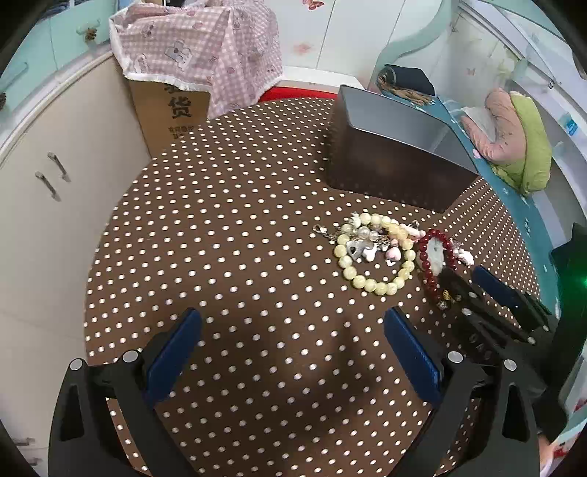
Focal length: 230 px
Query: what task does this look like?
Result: sorting or picking up jewelry
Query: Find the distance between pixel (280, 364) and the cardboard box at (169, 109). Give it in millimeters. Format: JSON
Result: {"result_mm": 971}
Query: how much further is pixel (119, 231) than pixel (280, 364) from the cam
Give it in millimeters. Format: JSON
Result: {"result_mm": 23}
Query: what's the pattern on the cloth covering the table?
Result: It's dark brown with small white polka dots.
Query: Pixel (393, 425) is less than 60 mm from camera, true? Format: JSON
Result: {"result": false}
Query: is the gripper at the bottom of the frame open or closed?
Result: open
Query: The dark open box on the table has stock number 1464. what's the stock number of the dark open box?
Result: 1464
